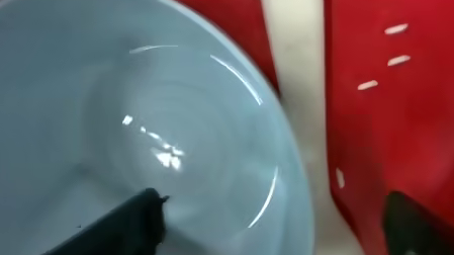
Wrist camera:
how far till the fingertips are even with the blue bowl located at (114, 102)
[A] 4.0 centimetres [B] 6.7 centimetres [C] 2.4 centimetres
[A] 4.0 centimetres
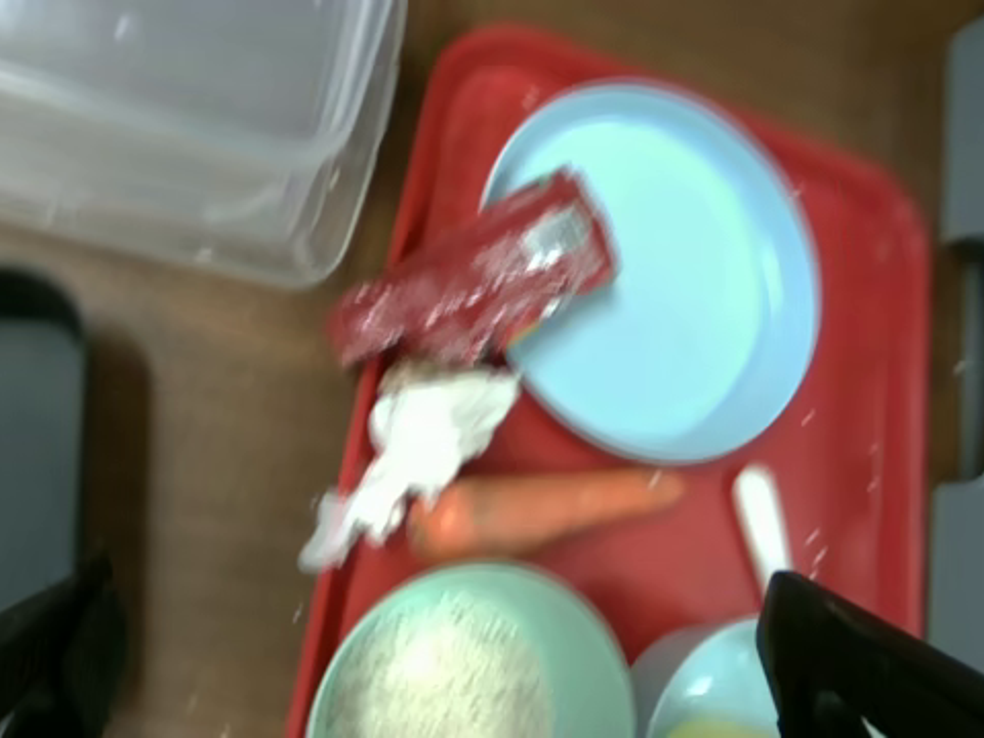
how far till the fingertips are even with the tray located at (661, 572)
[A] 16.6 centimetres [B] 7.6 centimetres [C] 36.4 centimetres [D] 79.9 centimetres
[A] 16.6 centimetres
